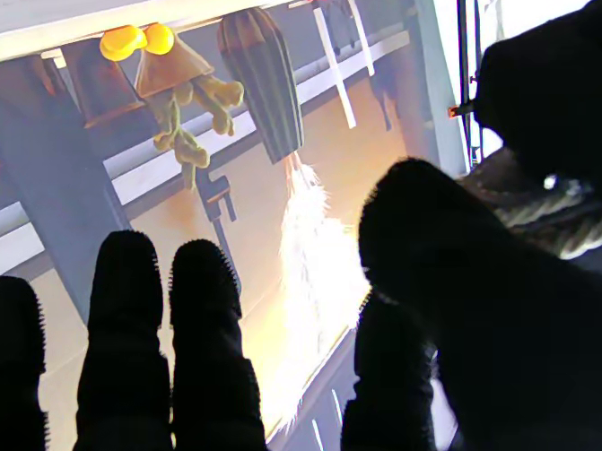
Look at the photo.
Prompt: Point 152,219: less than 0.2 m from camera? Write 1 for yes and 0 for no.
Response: 0

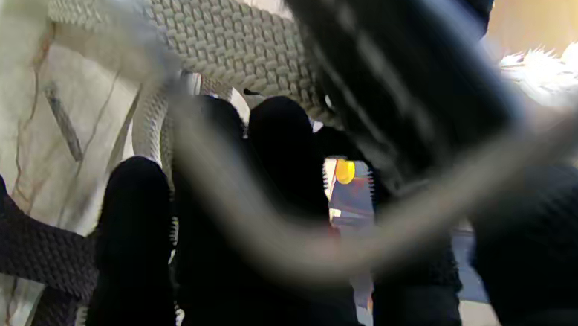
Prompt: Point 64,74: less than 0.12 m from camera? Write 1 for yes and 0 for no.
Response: 0

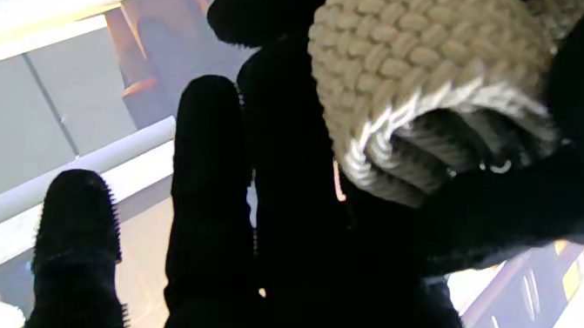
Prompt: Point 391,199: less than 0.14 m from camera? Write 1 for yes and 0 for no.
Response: 1

